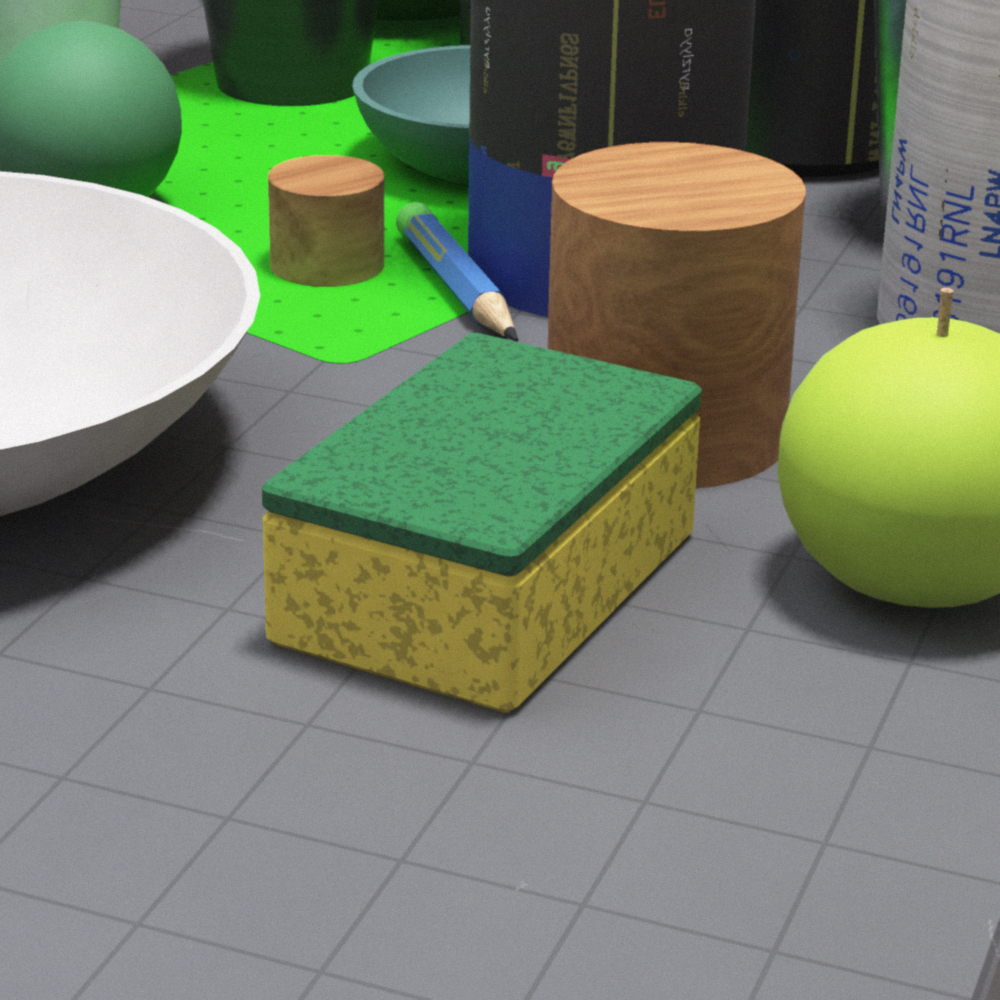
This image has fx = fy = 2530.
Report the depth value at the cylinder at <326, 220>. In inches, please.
27.2 inches
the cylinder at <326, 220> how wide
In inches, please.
1.2 inches
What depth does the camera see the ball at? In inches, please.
27.8 inches
